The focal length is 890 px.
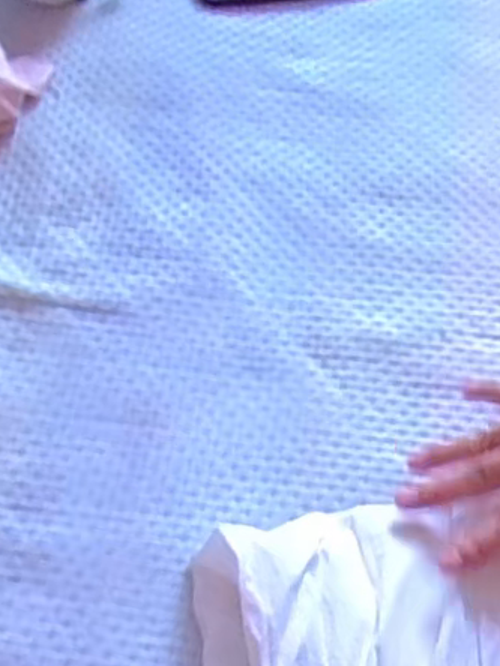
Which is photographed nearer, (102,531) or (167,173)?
(102,531)

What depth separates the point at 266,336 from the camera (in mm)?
624

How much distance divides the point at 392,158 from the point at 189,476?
310 millimetres

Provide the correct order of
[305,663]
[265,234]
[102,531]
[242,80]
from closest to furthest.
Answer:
[305,663] < [102,531] < [265,234] < [242,80]

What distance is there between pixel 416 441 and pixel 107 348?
0.716ft

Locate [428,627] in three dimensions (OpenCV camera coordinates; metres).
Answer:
(0.097, 0.160, 0.478)

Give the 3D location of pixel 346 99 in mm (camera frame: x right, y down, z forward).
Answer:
(80, -194, 746)

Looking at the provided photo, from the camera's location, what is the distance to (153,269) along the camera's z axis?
0.649m

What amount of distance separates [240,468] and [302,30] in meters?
0.426

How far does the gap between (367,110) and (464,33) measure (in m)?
0.133

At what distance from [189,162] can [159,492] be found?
0.907 feet

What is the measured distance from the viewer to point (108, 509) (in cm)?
55.9

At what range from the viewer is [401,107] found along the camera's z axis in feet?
2.431

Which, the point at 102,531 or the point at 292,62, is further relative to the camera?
the point at 292,62

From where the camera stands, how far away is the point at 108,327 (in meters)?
0.621

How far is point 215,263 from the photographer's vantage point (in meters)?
0.654

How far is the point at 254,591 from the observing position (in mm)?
474

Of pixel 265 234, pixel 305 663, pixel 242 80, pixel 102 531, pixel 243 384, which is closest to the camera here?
pixel 305 663

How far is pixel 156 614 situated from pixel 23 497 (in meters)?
0.113

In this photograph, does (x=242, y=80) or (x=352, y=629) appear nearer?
(x=352, y=629)

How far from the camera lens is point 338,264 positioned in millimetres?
658

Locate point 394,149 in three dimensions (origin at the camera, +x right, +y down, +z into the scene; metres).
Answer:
(0.116, -0.147, 0.715)

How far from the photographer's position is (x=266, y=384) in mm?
605
